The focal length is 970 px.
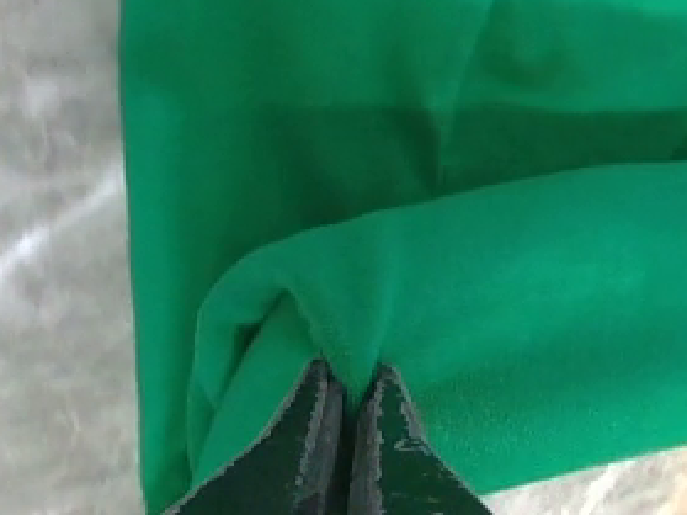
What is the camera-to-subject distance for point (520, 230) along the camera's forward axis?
171 mm

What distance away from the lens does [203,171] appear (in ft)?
0.722

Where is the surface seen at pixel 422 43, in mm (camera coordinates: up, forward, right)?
(51, 231, 19)

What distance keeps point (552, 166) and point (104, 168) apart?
0.119 metres

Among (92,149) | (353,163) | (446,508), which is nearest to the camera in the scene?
(446,508)

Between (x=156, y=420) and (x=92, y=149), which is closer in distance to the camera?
(x=92, y=149)

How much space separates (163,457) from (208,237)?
63mm

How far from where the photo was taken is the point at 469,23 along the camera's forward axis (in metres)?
0.234

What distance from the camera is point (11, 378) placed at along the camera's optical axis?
23.0cm

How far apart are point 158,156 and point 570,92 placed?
4.37 inches

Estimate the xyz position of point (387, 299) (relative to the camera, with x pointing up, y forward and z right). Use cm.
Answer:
(-0.7, 15.1, 0.7)

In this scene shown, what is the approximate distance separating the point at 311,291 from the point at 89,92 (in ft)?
0.270

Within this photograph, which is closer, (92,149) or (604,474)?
(92,149)

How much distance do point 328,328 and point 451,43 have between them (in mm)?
112

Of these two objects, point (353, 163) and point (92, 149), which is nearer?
point (92, 149)

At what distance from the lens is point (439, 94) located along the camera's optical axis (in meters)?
0.238

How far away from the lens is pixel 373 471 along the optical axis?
99 millimetres

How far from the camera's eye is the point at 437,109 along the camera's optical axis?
239mm

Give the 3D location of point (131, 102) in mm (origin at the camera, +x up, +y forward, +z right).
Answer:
(33, 209, -45)

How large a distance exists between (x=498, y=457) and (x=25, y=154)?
11.7 cm

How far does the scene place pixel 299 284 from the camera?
0.516ft

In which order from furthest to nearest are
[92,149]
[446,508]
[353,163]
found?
[353,163] > [92,149] > [446,508]

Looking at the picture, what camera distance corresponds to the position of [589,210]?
0.584 feet
